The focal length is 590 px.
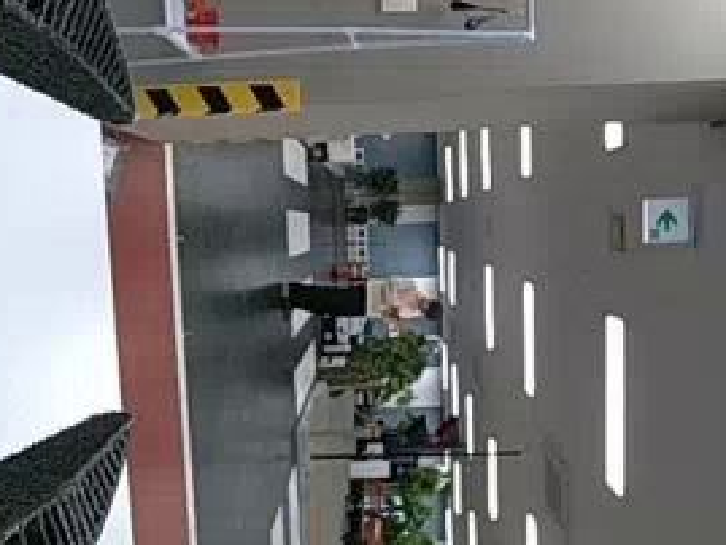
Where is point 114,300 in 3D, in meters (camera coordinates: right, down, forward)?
(-1.042, 0.119, 2.449)

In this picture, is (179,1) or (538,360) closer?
(179,1)

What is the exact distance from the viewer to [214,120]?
2339 millimetres

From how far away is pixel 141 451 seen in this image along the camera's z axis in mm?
2693

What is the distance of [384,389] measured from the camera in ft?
27.960

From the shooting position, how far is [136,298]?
104.34 inches

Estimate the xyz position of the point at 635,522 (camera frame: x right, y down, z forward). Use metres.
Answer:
(1.798, 1.649, 3.840)

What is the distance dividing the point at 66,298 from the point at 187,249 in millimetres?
2954

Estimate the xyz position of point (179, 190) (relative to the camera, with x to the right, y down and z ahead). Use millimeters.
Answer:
(-1020, -458, 3244)

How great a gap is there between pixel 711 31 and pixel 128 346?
2.566 m

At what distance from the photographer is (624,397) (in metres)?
3.975

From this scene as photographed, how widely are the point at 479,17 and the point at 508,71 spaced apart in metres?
0.224

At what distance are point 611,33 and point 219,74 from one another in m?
1.361

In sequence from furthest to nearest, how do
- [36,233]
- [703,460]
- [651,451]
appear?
[651,451]
[703,460]
[36,233]

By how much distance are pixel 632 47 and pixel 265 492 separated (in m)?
4.446

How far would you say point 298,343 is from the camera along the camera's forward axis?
7.088 meters

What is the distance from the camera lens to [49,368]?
486 mm

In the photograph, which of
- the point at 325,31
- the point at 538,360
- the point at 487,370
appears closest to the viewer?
the point at 325,31

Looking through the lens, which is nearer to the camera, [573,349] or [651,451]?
[651,451]

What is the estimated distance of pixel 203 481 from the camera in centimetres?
353.9

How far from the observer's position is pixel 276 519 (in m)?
5.481

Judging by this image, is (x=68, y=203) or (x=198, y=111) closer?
(x=68, y=203)

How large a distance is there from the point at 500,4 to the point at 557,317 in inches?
156.18
